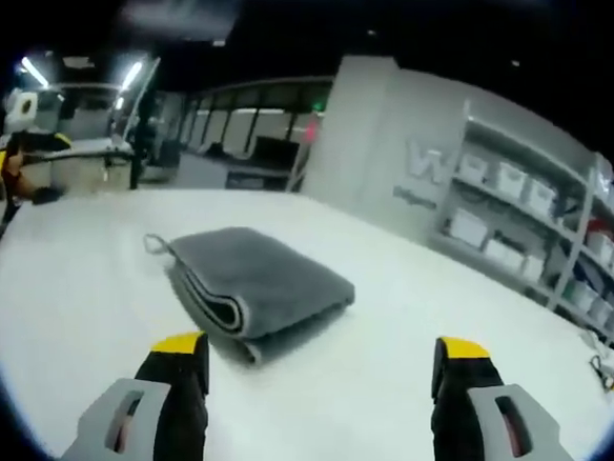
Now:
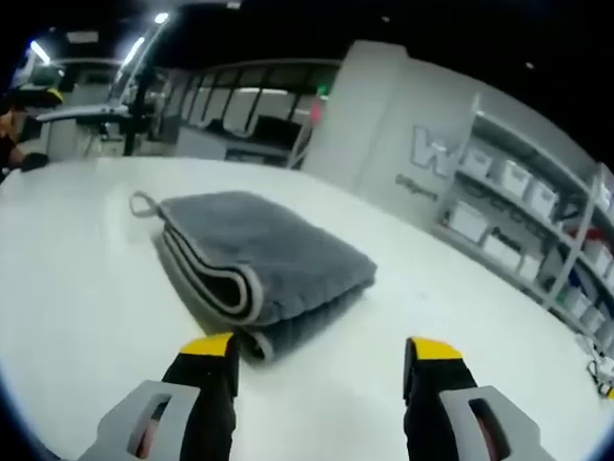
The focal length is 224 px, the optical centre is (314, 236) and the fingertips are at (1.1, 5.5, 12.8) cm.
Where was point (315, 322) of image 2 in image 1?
[299, 334]
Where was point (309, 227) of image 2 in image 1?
[295, 257]
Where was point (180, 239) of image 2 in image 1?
[188, 272]
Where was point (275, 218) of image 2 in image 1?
[266, 251]
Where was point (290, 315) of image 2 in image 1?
[273, 330]
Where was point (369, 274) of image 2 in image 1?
[348, 293]
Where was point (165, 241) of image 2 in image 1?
[177, 274]
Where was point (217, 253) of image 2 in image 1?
[217, 283]
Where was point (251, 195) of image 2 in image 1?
[247, 230]
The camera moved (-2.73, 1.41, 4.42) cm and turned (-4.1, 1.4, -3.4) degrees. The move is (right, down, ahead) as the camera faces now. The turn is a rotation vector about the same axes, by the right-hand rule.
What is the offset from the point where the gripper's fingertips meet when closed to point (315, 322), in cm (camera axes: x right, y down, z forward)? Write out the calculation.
Same point in image 1: (299, 334)
Lens distortion: too large to triangulate
Depth by eye: about 16.8 cm
Right of the camera: about 0.1 cm
Down from the camera: about 6.8 cm
Offset = (right, down, depth) - fingertips = (0.1, 6.8, 16.8) - (1.1, 5.5, 12.8) = (-1.0, 1.3, 4.0) cm
Between the fingers? no
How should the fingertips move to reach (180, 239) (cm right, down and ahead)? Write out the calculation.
Same point in image 1: (188, 272)
Lens distortion: too large to triangulate
Depth by eye: about 15.1 cm
Right of the camera: about -10.4 cm
Down from the camera: about 0.2 cm
Offset = (right, down, depth) - fingertips = (-10.4, 0.2, 15.1) - (1.1, 5.5, 12.8) = (-11.5, -5.3, 2.3) cm
Between the fingers? no
